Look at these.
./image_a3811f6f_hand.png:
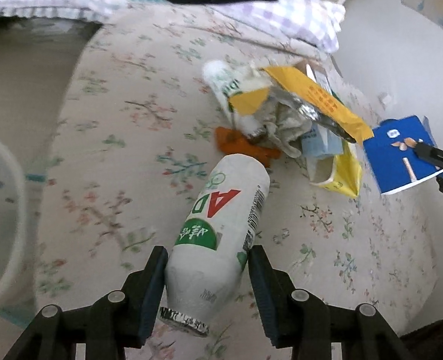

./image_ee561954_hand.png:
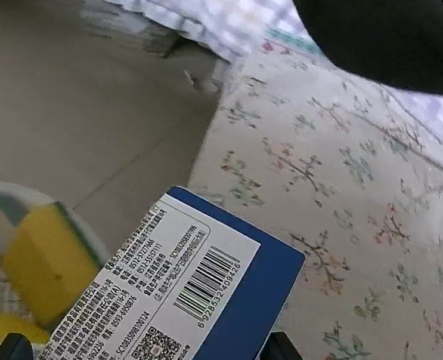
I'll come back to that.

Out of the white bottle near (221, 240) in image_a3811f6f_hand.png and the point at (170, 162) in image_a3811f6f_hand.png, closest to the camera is the white bottle near (221, 240) in image_a3811f6f_hand.png.
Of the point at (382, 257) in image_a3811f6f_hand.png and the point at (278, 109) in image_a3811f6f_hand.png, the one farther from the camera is the point at (382, 257) in image_a3811f6f_hand.png.
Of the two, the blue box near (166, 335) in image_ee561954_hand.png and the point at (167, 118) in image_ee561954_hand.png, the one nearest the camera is the blue box near (166, 335) in image_ee561954_hand.png.
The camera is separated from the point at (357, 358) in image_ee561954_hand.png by 21.7 cm.
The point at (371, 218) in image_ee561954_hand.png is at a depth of 31.0 cm.
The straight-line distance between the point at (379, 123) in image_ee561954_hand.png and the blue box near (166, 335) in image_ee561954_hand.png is 37.7 cm.
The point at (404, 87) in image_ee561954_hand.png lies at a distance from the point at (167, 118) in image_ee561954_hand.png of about 48.9 cm.
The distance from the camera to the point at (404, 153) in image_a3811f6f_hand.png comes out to 18.5 cm.
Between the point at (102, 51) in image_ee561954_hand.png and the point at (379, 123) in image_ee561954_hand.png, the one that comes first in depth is the point at (379, 123) in image_ee561954_hand.png.
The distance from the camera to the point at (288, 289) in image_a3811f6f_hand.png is 7.9 cm.
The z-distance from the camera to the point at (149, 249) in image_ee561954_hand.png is 10.9 cm.
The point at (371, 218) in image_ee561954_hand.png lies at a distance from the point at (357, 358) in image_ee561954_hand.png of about 13.2 cm.
